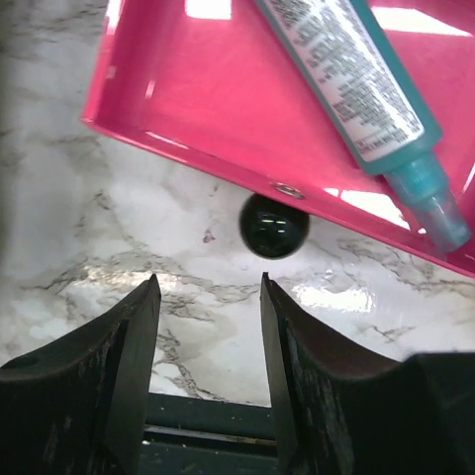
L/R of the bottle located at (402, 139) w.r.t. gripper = right
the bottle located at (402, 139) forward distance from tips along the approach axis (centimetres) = 6.6
